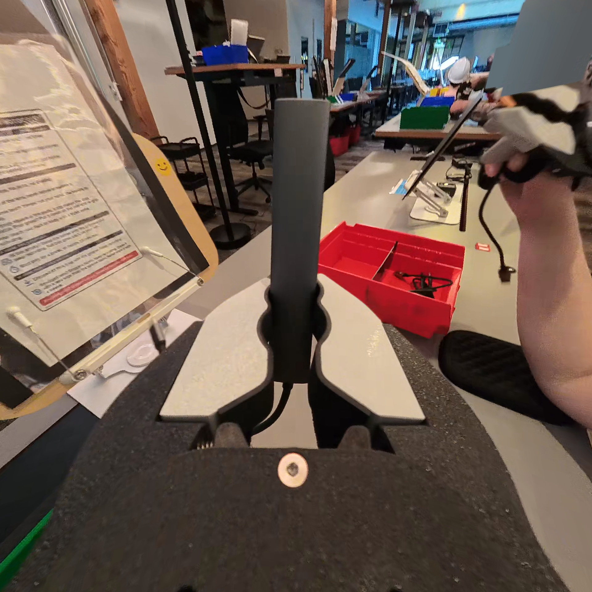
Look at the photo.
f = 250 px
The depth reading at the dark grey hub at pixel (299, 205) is 100mm.
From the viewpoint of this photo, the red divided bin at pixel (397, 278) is 612mm away.
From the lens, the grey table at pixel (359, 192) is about 1173mm away.
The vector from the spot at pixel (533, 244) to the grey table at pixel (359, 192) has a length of 930mm.
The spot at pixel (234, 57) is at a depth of 1826mm.
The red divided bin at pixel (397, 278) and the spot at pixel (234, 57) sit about 2215mm from each other.
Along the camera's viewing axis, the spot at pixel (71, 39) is 3019mm out.
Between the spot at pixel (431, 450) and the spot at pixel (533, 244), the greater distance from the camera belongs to the spot at pixel (533, 244).
